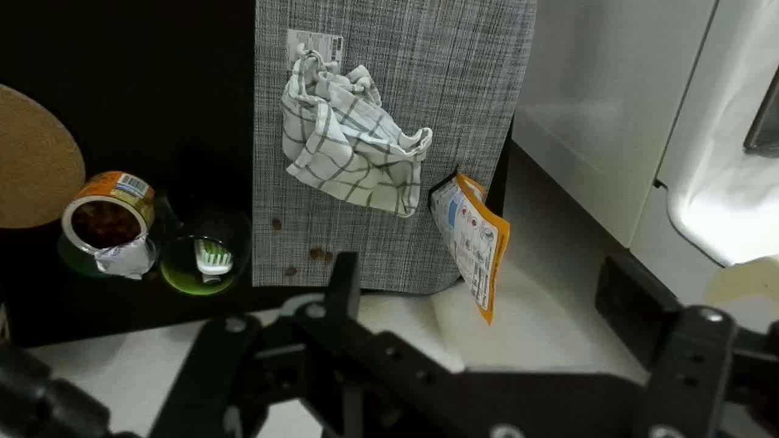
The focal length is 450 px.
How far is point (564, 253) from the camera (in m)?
0.805
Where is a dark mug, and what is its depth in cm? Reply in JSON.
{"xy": [190, 285], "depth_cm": 53.1}
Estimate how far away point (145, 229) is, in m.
0.518
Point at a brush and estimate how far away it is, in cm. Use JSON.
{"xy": [213, 257], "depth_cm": 50.1}
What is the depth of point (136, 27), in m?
0.462
